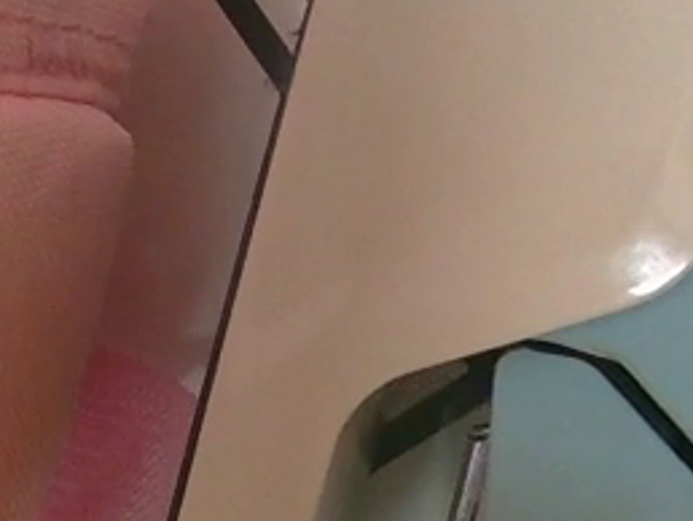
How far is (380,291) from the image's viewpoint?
0.088 m

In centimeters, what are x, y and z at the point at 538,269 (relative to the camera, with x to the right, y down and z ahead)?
(1.4, 0.1, 8.4)

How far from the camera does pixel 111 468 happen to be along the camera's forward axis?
12.9cm

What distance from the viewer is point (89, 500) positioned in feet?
0.423

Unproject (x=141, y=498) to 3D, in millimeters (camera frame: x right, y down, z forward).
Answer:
(-25, 30, 129)

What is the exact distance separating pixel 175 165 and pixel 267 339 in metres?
0.050

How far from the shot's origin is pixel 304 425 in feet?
0.290

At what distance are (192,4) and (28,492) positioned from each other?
0.210 feet

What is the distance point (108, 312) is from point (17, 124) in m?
0.039

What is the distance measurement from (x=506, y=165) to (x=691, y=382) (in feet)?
0.069

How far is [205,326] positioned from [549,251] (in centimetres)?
5.8

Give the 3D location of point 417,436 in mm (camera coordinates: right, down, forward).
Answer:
(6, 16, 97)

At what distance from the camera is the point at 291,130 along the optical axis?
0.302ft

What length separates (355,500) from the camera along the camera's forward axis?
0.096 m

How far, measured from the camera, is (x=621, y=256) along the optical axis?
8.1 centimetres

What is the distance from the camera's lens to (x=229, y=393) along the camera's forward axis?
91 mm

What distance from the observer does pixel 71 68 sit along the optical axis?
4.30 inches
